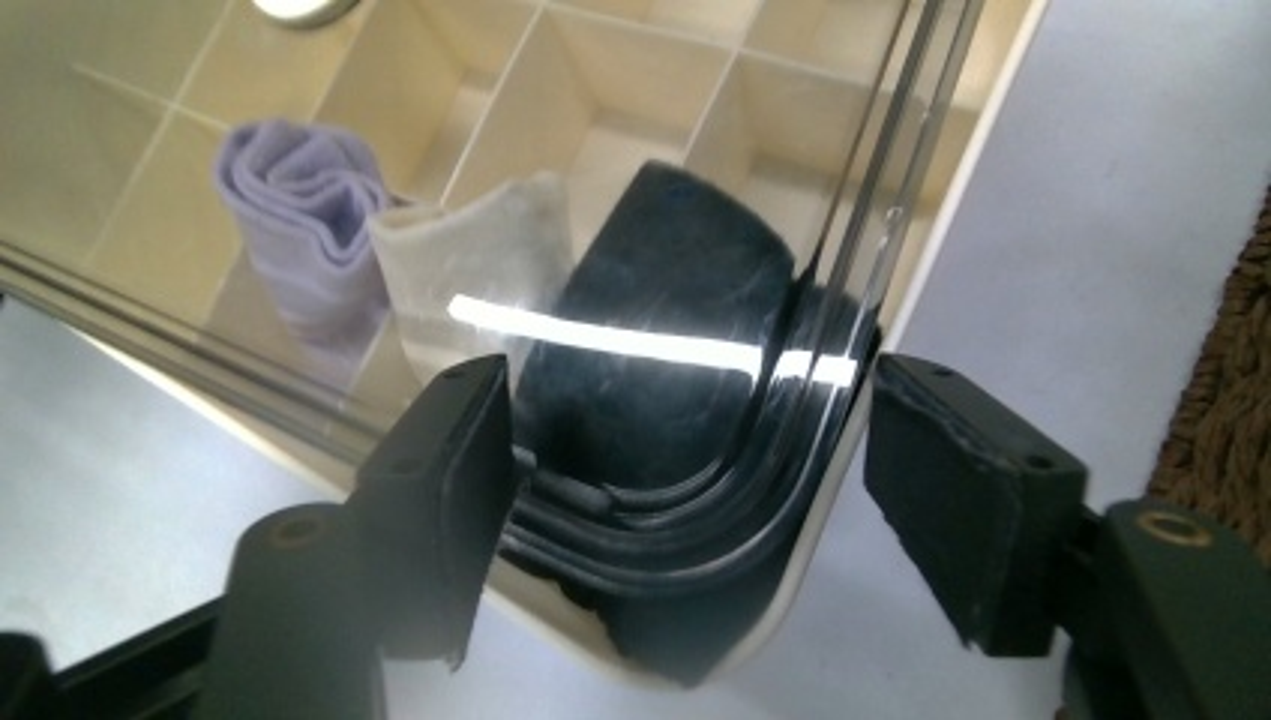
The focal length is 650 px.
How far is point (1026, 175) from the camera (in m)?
0.18
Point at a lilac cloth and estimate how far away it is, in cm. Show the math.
Location: (298, 172)
Endpoints: (273, 121), (367, 335)
Apparent span = sqrt((367 - 273)**2 + (335 - 121)**2) = 234 px
Physical span ~ 5.7 cm
Distance = focal length * physical span / apparent span = 650 * 5.7 / 234 = 15.8 cm
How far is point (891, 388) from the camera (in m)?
0.09
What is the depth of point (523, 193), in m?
0.13
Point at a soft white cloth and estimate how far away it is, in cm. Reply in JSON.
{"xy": [487, 253], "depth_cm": 13.4}
